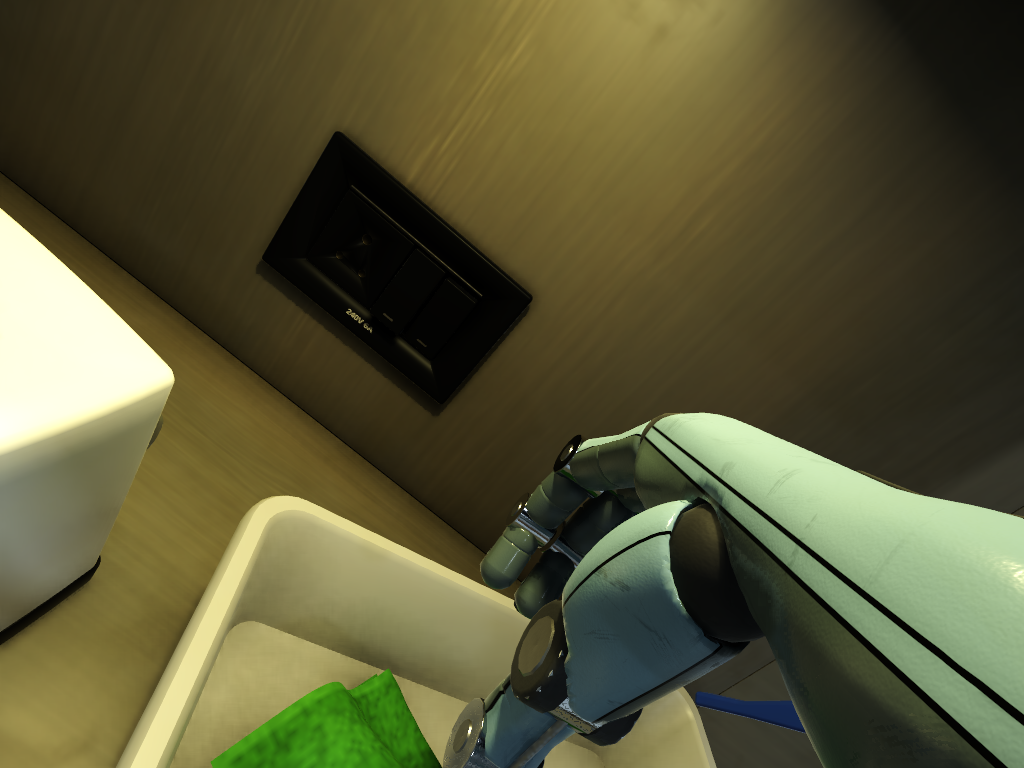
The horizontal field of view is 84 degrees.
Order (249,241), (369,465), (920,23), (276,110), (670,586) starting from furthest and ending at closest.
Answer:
(369,465), (249,241), (276,110), (920,23), (670,586)

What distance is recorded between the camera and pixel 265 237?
0.41m

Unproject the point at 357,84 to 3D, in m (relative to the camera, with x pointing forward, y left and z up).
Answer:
(0.359, 0.098, 0.190)

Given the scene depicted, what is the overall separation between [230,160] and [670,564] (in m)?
0.41

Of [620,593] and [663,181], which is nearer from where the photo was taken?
[620,593]

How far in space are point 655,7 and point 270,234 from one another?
289 millimetres

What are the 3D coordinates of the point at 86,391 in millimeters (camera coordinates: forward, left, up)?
(174, 131, -2)

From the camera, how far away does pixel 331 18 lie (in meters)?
0.35

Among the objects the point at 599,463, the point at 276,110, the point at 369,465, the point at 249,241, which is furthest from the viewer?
the point at 369,465

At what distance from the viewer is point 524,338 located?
400 mm

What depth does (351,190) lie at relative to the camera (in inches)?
14.80

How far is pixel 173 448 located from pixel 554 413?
252 millimetres

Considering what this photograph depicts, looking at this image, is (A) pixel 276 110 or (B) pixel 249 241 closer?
(A) pixel 276 110

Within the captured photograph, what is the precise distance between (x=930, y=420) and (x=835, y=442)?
58mm

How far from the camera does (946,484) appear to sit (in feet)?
1.26

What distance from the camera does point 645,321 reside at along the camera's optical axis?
1.249ft

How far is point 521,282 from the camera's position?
0.39m

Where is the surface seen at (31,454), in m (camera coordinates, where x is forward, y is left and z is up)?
(0.159, 0.136, -0.020)

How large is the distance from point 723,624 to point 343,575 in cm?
25.0

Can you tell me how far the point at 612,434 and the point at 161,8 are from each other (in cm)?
41.2

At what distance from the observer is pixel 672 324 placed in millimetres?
378

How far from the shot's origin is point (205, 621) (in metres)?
0.22

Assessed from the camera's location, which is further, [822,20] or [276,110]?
[276,110]
